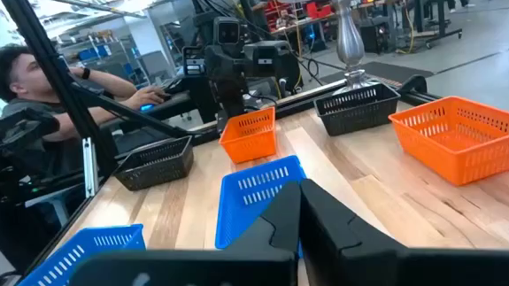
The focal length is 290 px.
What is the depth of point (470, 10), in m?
4.994
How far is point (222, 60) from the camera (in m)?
0.537
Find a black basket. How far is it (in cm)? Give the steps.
Pixel: (158, 164)
Opposite edges: (115, 175), (192, 153)
Apparent span = sqrt((192 - 115)**2 + (175 - 153)**2) = 80 px
Physical span ~ 15.6 cm
Depth = focal length * physical span / apparent span = 290 * 15.6 / 80 = 56.5 cm
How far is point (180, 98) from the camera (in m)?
1.143
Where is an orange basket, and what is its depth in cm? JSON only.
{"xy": [468, 138], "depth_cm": 41.9}
